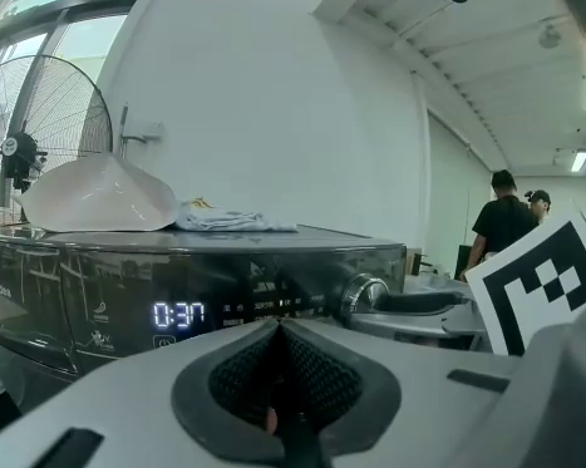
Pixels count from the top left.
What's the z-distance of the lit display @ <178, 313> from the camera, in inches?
Approx. 4.8 inches.
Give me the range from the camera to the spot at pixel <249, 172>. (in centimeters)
Approx. 86.3 centimeters.
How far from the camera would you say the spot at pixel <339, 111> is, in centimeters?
Approx. 105.3 centimeters.
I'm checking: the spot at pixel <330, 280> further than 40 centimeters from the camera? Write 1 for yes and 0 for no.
0
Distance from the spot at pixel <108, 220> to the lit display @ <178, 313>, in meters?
Approx. 0.136 meters.
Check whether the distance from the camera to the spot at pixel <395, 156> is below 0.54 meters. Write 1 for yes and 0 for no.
0
